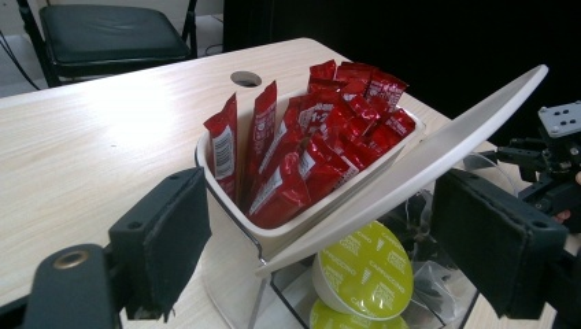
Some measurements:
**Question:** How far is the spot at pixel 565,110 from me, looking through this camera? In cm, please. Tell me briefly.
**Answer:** The camera is separated from the spot at pixel 565,110 by 31.3 centimetres.

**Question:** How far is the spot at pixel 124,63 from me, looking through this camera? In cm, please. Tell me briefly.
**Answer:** The camera is separated from the spot at pixel 124,63 by 89.7 centimetres.

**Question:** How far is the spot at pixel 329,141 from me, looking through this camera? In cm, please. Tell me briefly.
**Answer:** The camera is separated from the spot at pixel 329,141 by 15.9 centimetres.

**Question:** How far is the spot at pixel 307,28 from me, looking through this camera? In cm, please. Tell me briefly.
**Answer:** The camera is separated from the spot at pixel 307,28 by 130.9 centimetres.

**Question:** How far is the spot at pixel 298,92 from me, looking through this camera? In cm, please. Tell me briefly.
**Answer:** The camera is separated from the spot at pixel 298,92 by 20.3 centimetres.

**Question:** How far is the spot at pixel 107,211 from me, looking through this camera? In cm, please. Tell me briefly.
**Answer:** The camera is separated from the spot at pixel 107,211 by 26.1 centimetres.

